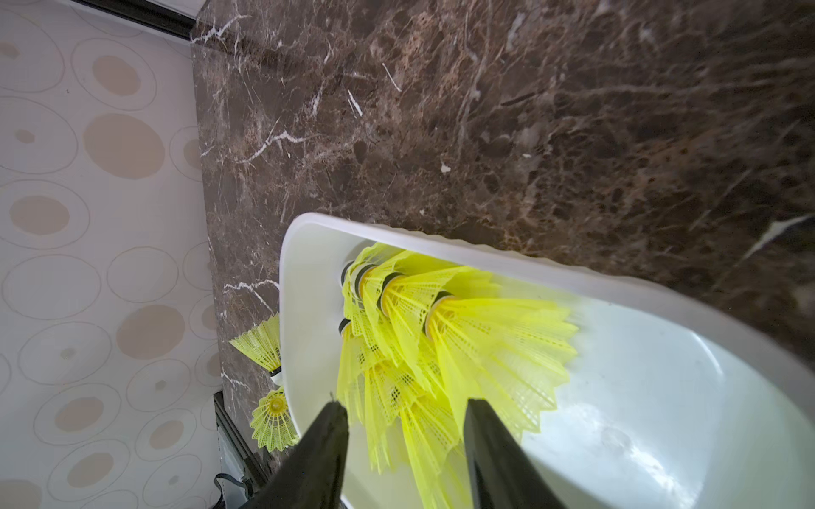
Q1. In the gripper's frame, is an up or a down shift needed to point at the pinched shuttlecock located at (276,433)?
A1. down

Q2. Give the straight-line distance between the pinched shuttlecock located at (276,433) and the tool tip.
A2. 0.316 meters

